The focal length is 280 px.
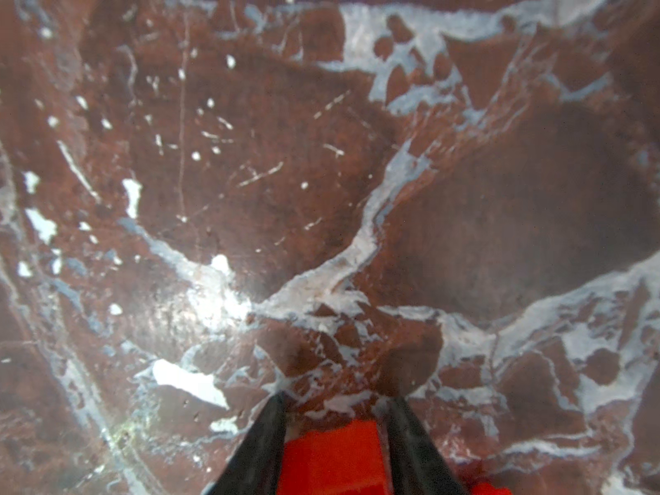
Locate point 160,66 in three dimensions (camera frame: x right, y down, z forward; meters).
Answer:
(-0.043, -0.043, 0.071)

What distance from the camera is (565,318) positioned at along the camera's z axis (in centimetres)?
8.8

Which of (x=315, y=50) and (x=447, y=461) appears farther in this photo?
(x=447, y=461)

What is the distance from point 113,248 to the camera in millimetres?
82

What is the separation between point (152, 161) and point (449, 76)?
0.267 feet

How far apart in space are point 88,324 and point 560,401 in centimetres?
16.0

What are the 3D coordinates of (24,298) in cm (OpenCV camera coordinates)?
(-9.4, 1.4, 8.6)

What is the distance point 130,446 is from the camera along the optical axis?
0.330ft

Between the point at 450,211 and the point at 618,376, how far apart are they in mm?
83

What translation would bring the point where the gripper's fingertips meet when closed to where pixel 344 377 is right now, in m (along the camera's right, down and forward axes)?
(0.005, -0.010, 0.000)

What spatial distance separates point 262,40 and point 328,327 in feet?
0.251

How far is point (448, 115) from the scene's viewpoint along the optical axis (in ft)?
0.242

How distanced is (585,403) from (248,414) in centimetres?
11.8

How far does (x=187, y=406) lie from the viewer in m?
0.096

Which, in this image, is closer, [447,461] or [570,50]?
[570,50]

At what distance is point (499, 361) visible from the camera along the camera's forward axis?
0.303 feet

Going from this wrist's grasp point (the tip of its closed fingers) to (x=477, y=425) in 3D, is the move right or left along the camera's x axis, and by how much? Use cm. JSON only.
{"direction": "right", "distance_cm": 5.3}

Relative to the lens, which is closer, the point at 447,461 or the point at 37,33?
the point at 37,33

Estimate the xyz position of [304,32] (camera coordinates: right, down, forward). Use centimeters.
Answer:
(-0.6, -5.0, 6.9)

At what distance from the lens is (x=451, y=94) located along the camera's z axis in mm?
72

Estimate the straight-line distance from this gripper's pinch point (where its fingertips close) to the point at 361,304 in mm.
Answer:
36

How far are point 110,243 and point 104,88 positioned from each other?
39mm

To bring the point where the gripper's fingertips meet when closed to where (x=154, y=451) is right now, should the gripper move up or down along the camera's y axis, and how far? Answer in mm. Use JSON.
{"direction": "down", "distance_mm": 18}

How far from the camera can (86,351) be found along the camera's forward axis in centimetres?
9.1

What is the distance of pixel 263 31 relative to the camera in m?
0.069
